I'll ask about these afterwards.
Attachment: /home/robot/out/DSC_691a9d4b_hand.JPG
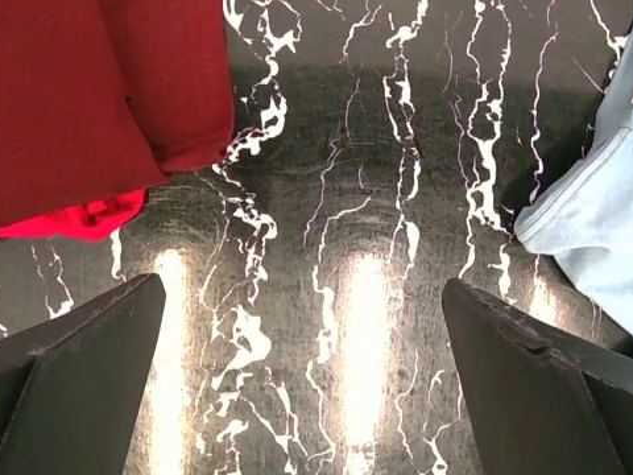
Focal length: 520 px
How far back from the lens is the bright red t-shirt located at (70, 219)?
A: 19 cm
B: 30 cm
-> B
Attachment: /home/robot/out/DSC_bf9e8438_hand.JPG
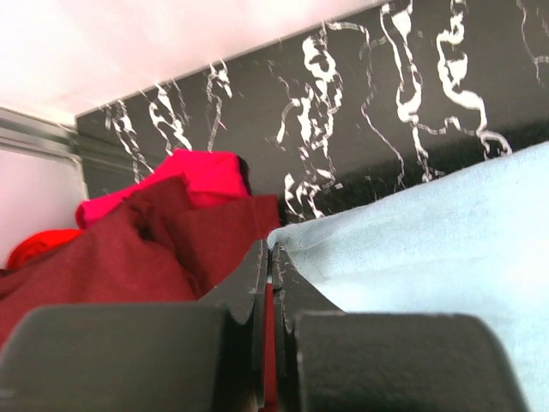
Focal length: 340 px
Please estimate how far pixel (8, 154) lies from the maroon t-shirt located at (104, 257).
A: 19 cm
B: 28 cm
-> A
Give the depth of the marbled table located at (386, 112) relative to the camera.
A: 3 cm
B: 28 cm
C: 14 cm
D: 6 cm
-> B
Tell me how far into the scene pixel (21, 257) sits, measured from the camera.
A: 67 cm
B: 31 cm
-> B
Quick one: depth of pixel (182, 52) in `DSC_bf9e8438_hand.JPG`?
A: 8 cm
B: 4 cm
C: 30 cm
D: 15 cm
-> C
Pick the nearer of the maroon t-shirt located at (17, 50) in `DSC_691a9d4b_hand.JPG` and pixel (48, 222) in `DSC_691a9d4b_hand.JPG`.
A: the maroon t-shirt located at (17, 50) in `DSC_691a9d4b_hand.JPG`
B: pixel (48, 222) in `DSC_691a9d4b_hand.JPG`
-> A
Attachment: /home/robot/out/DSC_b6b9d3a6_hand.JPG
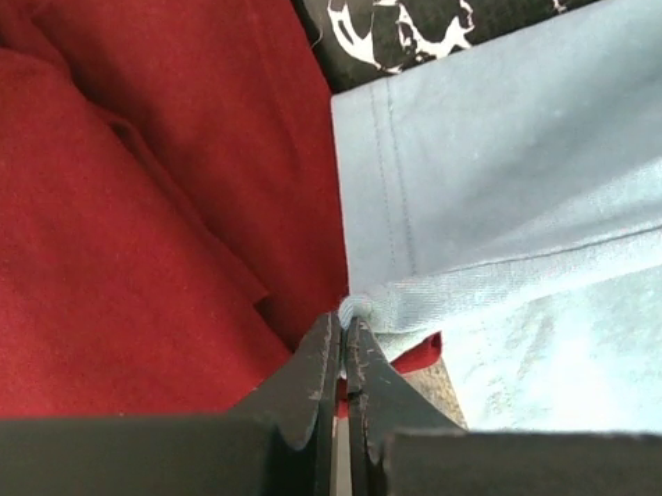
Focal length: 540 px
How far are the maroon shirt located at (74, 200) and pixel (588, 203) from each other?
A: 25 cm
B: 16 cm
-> B
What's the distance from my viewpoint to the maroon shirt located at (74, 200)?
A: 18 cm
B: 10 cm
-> A
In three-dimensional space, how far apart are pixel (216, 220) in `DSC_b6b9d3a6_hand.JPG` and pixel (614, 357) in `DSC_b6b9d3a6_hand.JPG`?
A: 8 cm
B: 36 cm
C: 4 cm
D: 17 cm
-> D
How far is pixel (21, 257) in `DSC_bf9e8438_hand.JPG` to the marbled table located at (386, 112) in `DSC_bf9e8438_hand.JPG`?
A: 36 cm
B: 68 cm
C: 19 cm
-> A
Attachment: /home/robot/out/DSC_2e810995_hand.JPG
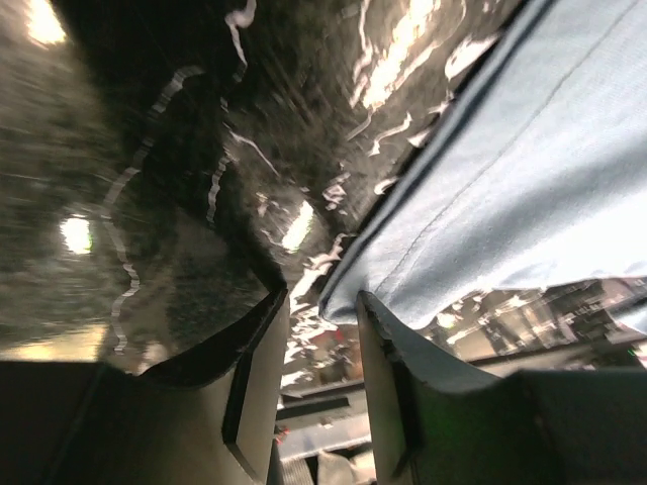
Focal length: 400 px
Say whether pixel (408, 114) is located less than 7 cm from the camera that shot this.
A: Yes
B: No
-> B
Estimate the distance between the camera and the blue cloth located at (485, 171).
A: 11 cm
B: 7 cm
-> A
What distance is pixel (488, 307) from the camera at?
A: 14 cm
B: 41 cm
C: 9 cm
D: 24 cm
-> D
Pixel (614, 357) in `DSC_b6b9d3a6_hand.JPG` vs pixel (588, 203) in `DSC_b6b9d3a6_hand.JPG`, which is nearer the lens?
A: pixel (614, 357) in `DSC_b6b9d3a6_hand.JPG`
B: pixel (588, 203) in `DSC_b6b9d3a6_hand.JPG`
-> B
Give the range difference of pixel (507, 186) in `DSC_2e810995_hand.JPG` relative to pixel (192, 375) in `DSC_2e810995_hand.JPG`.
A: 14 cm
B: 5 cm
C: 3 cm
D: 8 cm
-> B
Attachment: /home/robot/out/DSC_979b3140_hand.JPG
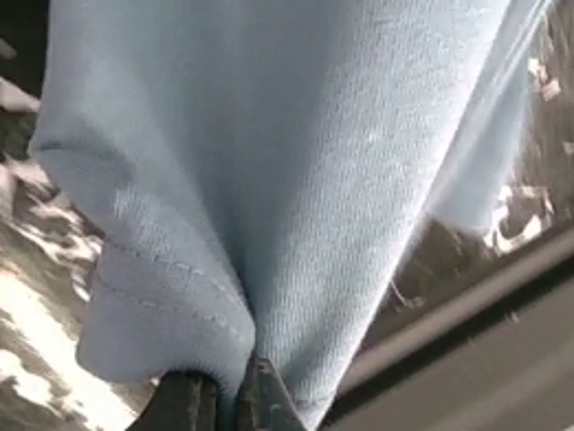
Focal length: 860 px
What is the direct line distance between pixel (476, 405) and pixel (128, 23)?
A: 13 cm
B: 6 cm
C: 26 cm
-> C
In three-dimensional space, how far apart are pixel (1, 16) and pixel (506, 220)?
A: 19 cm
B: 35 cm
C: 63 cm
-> A
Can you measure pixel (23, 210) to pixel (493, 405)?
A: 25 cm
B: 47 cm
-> A
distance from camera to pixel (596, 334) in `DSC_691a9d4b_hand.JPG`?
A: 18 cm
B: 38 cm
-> B
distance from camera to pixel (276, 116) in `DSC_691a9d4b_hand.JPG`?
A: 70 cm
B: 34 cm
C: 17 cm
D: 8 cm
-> B
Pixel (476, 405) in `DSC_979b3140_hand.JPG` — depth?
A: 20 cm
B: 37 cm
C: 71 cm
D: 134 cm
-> B
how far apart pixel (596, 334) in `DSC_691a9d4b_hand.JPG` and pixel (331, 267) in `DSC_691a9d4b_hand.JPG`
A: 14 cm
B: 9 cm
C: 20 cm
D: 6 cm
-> C
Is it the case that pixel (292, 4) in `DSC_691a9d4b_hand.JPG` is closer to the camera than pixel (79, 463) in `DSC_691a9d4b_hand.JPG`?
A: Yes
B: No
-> B
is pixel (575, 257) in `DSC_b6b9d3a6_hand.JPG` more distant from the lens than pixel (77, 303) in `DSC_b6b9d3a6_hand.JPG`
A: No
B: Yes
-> A
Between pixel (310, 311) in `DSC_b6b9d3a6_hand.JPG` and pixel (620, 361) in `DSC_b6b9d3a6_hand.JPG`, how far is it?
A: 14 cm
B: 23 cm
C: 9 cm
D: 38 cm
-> A
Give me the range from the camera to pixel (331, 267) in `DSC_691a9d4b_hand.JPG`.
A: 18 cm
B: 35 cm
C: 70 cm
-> B
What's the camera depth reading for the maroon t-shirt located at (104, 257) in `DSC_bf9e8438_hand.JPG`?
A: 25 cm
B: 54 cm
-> A
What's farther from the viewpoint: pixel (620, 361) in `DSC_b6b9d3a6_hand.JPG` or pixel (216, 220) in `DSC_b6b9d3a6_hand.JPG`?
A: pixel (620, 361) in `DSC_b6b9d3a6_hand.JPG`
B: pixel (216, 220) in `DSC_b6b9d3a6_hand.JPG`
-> A
